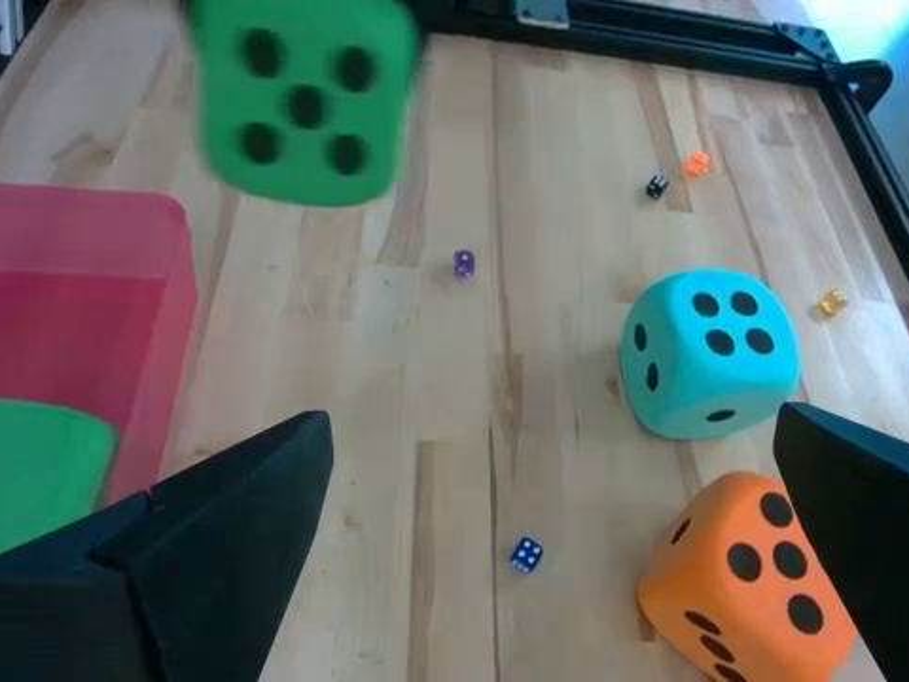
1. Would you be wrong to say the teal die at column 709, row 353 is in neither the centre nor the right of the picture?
yes
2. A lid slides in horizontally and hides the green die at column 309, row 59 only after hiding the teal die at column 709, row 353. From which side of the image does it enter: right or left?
right
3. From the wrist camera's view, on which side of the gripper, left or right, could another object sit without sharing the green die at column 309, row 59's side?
right
